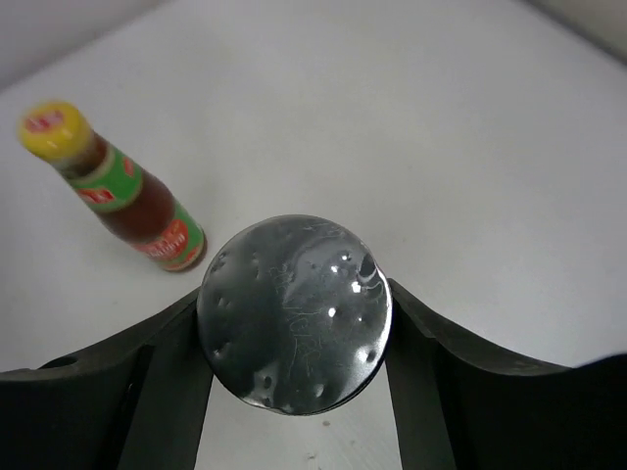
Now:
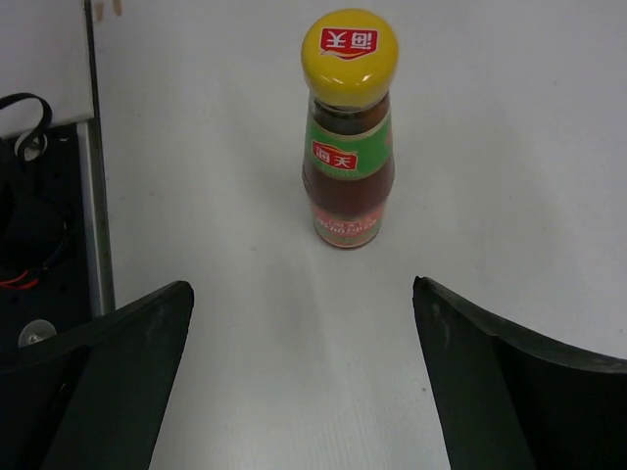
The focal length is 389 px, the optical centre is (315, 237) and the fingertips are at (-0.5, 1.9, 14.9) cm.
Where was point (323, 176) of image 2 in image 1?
[103, 214]
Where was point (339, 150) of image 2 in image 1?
[92, 190]
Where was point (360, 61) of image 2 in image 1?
[58, 128]
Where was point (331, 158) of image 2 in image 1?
[92, 197]
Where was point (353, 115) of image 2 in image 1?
[78, 163]
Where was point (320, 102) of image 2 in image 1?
[58, 167]
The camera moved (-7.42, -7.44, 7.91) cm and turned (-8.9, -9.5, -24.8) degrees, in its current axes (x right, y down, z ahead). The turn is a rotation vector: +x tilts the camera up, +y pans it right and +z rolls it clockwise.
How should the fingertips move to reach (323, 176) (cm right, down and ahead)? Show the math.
Same point in image 1: (103, 214)
Lens distortion: small
Without the rotation = (103, 214) rotated by (8.9, 9.5, 24.8) degrees = (213, 86)
Parallax in x = 213 − 323 = -110 px
Pixels from centre = 213 − 315 = -102 px
Depth = (focal length × move right − pixels from centre × move ahead) / parallax = (389 × (-7.42) − (-102) × 7.91) / (-110) = (-2886.38 − (-806.82)) / (-110) = -2079.56 / (-110) = 18.9 cm
Right of the camera = (x − centre x) × depth / focal length = (323 − 315) × 18.9 / 389 = 0.4 cm
Down from the camera = (y − centre y) × depth / focal length = (176 − 237) × 18.9 / 389 = -3.0 cm
From the fingertips = (right, down, depth) − fingertips = (0.4, -3.0, 18.9) − (-0.5, 1.9, 14.9) = (0.9, -4.9, 4.0) cm
Between the fingers? no
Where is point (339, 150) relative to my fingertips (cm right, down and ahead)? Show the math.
Same point in image 1: (92, 190)
Lens distortion: small
Without the rotation = (92, 190) rotated by (8.9, 9.5, 24.8) degrees = (212, 59)
Parallax in x = 212 − 339 = -127 px
Pixels from centre = 212 − 315 = -103 px
Depth = (focal length × move right − pixels from centre × move ahead) / parallax = (389 × (-7.42) − (-103) × 7.91) / (-127) = (-2886.38 − (-814.73)) / (-127) = -2071.65 / (-127) = 16.3 cm
Right of the camera = (x − centre x) × depth / focal length = (339 − 315) × 16.3 / 389 = 1.0 cm
Down from the camera = (y − centre y) × depth / focal length = (150 − 237) × 16.3 / 389 = -3.6 cm
From the fingertips = (right, down, depth) − fingertips = (1.0, -3.6, 16.3) − (-0.5, 1.9, 14.9) = (1.5, -5.5, 1.4) cm
Between the fingers? no
